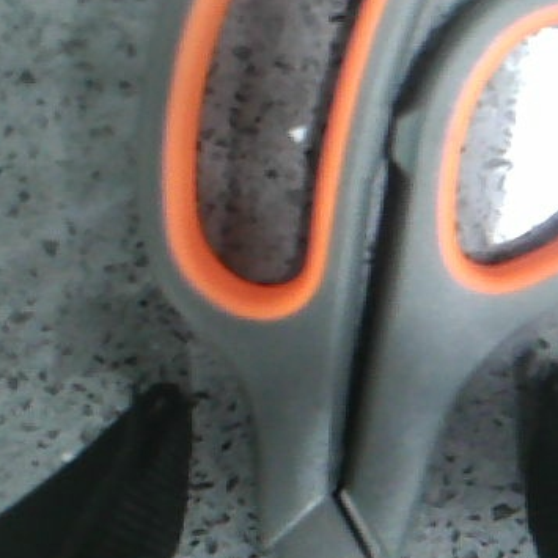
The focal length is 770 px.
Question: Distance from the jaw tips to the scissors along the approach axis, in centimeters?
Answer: 0.6

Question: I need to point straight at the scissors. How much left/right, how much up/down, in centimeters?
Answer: 0.7 to the left, then 1.4 up

